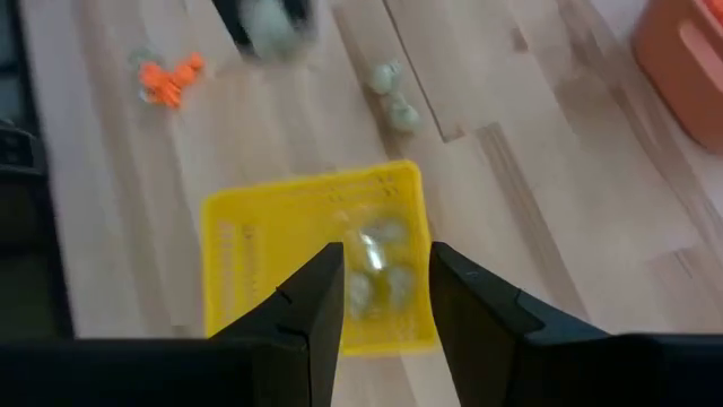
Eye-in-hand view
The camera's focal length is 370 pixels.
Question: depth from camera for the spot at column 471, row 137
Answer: ~278 millimeters.

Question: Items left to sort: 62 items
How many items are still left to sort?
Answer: There are 62 items left to sort.

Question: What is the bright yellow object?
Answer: It is a shallow plastic basket with a few pale items inside.

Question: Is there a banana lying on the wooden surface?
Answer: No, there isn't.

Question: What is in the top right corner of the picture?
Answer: It is part of a reddish-orange container, cut off by the edge of the picture.

